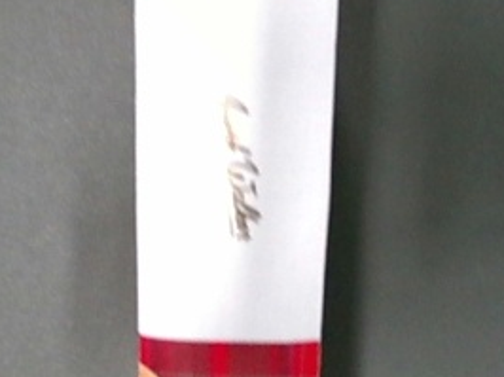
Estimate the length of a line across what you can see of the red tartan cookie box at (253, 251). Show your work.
Real size ≈ 3.9 cm
Opposite edges: (139, 250), (325, 253)
Size in pixels = √((325 - 139)² + (253 - 250)²) = 186 px
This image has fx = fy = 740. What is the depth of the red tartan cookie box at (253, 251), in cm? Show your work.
Distance = focal length × real size / size in pixels = 740 × 3.9 / 186 = 15.5 cm
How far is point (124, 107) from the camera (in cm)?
23.1
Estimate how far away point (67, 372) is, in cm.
24.6
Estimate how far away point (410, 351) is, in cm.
24.1
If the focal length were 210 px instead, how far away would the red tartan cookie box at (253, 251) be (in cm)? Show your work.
Distance = focal length × real size / size in pixels = 210 × 3.9 / 186 = 4.4 cm
